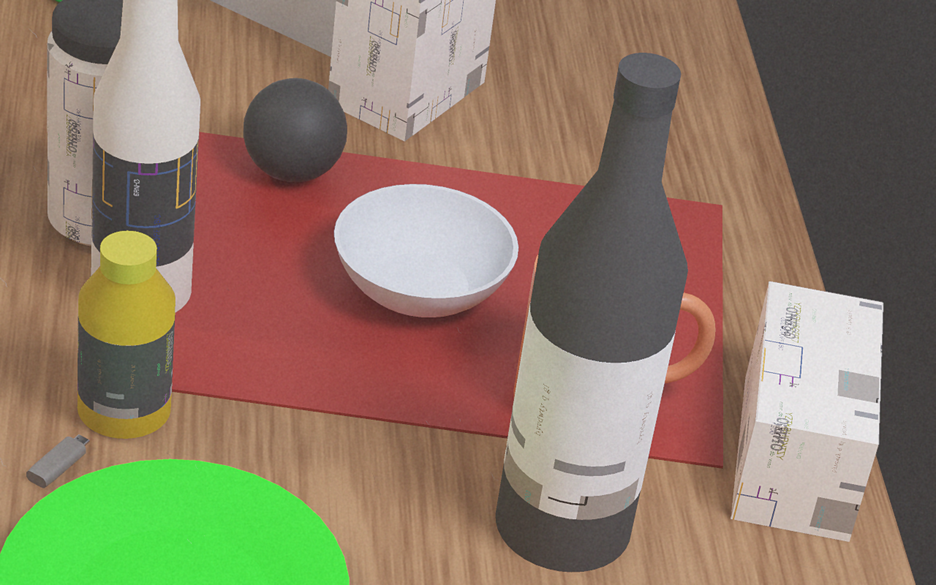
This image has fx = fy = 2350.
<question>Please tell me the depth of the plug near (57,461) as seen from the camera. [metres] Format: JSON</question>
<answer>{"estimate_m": 1.28}</answer>
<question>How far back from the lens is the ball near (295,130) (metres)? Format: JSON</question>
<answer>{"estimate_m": 1.47}</answer>
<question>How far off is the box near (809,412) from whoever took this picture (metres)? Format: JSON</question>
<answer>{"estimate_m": 1.28}</answer>
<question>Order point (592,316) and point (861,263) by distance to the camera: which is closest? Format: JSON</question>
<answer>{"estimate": "point (592,316)"}</answer>
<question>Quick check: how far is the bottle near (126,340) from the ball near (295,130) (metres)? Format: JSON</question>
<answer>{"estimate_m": 0.25}</answer>
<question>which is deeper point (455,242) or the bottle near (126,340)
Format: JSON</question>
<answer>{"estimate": "point (455,242)"}</answer>
